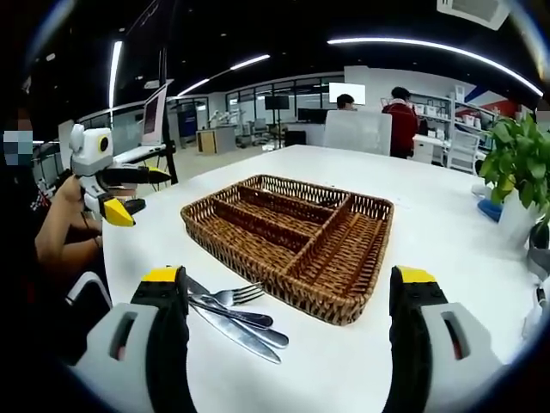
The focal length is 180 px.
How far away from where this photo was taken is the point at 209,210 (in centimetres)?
38.5

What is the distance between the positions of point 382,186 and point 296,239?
17.10 inches

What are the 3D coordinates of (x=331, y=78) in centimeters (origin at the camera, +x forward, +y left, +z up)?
(449.0, -139.3, 339.5)

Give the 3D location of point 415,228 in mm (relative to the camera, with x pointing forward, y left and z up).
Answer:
(322, -291, -77)

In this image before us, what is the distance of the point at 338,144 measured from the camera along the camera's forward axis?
1.161 metres

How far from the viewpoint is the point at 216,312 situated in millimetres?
176

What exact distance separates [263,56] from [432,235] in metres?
5.017

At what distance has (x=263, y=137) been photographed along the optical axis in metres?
5.079

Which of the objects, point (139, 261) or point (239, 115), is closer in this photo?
point (139, 261)

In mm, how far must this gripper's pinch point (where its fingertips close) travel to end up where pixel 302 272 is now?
120

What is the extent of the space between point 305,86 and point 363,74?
5.958 ft

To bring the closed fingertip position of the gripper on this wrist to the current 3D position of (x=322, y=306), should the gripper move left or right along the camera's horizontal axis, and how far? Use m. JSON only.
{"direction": "right", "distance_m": 0.030}

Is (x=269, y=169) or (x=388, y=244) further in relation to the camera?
(x=269, y=169)

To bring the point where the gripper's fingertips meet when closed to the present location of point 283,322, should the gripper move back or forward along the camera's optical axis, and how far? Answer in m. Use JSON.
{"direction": "forward", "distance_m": 0.043}

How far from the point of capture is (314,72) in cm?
460.5

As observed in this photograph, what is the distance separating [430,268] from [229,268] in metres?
0.328

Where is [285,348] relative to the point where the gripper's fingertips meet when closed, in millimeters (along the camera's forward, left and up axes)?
(8, 10, -103)

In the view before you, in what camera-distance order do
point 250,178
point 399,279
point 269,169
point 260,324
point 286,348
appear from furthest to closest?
point 269,169 → point 250,178 → point 260,324 → point 286,348 → point 399,279

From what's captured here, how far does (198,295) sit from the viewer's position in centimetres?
19.7

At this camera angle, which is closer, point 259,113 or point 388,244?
point 388,244

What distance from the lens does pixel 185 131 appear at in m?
5.230

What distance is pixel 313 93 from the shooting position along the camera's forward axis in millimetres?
4846

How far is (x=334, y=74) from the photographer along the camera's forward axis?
439.9cm

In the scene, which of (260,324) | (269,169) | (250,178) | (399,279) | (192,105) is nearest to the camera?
(399,279)

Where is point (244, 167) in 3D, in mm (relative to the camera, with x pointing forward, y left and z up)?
(778, 172, 116)

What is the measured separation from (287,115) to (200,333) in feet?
18.931

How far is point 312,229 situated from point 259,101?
230.00 inches
